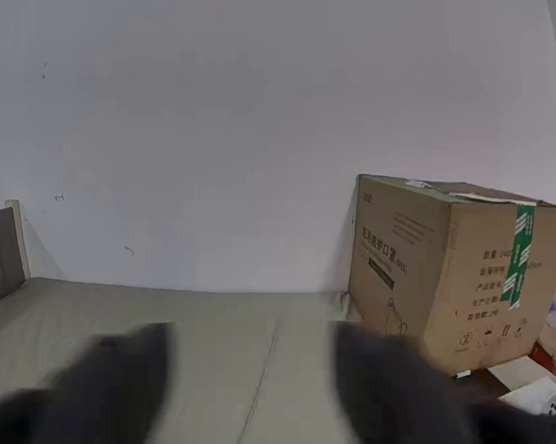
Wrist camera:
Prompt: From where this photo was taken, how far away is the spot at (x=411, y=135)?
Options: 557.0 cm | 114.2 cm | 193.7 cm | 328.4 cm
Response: 114.2 cm

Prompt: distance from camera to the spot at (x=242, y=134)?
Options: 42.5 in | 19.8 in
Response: 42.5 in

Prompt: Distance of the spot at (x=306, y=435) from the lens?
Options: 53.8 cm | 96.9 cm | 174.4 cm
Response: 53.8 cm

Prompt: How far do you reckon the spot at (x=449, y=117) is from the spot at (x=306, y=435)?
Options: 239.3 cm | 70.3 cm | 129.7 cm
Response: 129.7 cm

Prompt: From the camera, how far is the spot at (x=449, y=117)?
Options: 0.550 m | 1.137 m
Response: 1.137 m

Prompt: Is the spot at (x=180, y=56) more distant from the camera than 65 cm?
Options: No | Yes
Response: Yes

